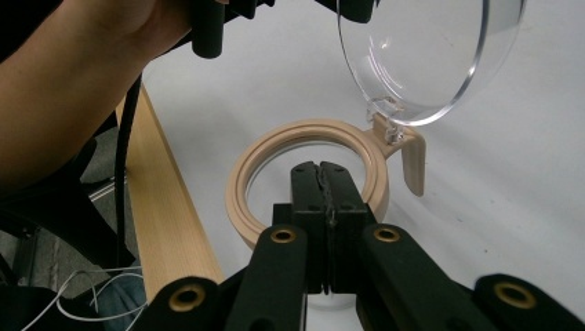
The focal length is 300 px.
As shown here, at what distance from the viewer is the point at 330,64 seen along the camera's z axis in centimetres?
36.0

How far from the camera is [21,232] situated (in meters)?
1.181

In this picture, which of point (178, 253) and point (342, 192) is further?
point (178, 253)

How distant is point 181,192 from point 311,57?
22.7cm

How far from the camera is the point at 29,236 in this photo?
3.878 ft

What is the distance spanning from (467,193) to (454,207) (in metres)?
0.015

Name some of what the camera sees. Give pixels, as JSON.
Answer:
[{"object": "lid", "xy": [429, 57]}, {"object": "ring", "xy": [250, 181]}]

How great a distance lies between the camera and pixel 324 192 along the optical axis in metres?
0.090

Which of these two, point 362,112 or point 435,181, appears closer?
point 435,181

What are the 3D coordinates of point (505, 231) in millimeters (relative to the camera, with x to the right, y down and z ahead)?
(139, 43, 193)

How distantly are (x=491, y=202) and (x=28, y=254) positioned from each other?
58.81 inches

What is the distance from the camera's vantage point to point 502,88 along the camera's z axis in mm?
269

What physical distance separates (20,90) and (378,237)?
286 millimetres

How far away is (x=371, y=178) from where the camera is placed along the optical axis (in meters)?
0.134

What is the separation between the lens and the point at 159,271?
0.834 ft

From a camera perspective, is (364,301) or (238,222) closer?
(364,301)

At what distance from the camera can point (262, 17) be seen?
485mm

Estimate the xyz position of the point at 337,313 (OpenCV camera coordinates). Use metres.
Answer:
(0.029, 0.094, 0.189)
